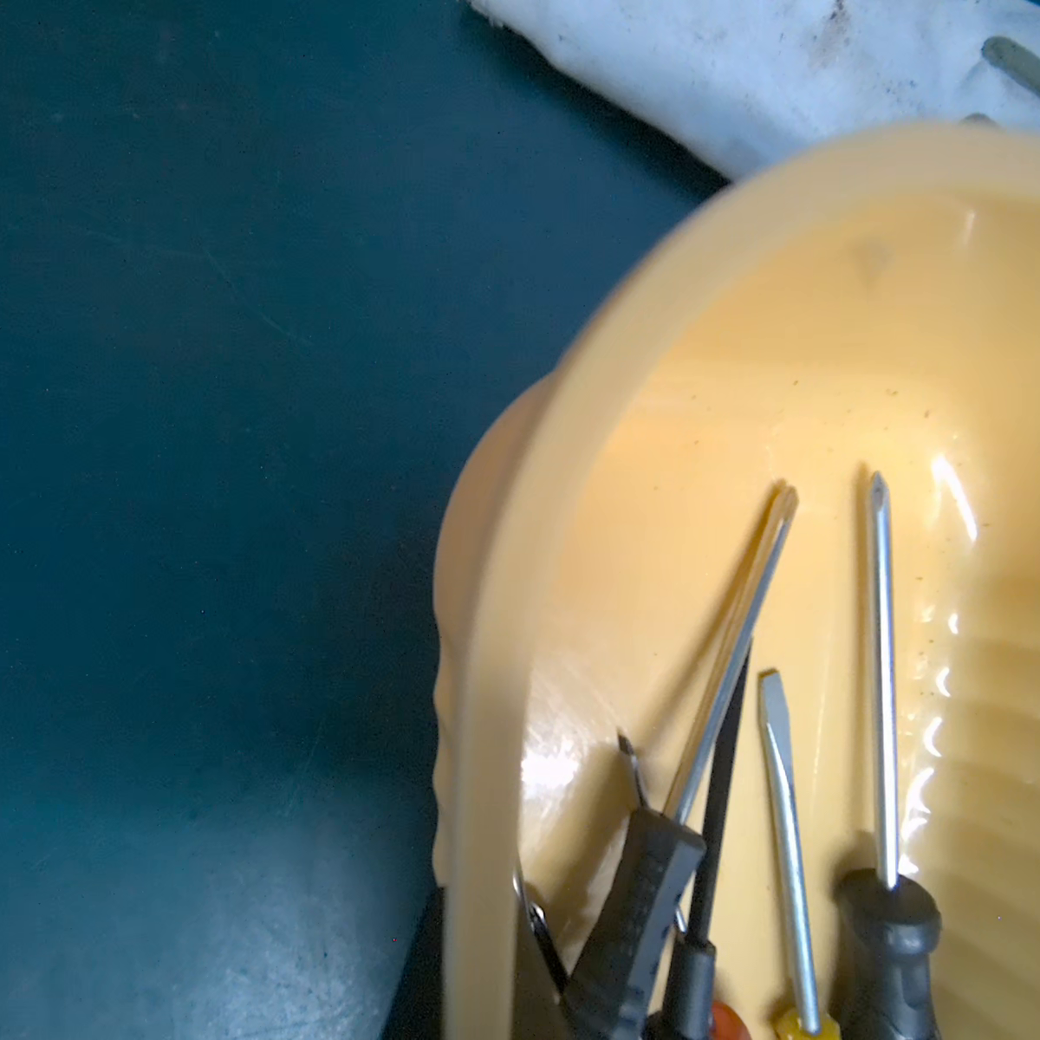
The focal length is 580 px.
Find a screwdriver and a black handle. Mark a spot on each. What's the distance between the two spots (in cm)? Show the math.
Screwdriver: pixel (893, 922), depth ≈ 12.9 cm
Black handle: pixel (610, 987), depth ≈ 10.4 cm
Gap across the image ≈ 6.9 cm
Depth gap = 12.9 − 10.4 = 2.5 cm
Distance = √(gap across the image² + depth gap²) = √(6.9² + 2.5²) = 7.3 cm
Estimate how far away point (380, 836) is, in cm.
14.0
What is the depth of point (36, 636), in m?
0.122
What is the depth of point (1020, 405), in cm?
12.2
